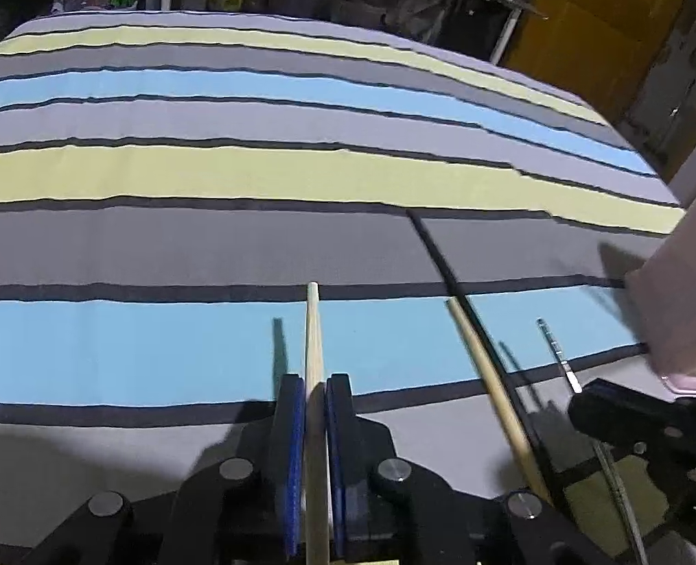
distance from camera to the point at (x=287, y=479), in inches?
about 3.0 inches

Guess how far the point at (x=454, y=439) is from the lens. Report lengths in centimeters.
about 15.3 centimeters

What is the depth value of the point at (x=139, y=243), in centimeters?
about 16.6 centimeters

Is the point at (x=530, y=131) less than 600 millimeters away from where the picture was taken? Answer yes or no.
yes

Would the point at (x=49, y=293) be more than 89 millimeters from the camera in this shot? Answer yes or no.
yes

